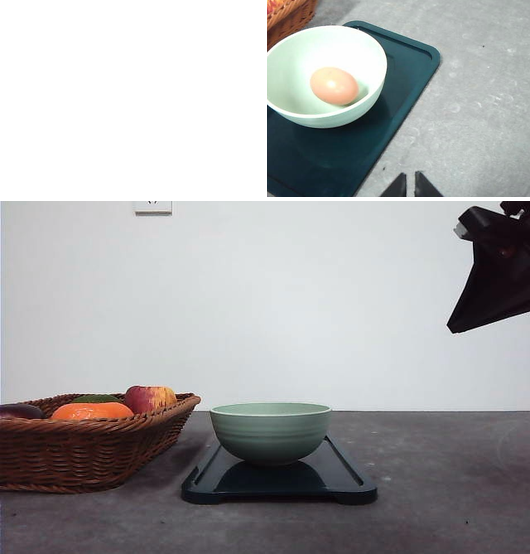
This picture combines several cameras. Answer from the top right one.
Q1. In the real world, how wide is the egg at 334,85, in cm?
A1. Best guess: 5.2 centimeters.

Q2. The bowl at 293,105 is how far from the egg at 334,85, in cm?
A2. It's about 5.0 centimeters.

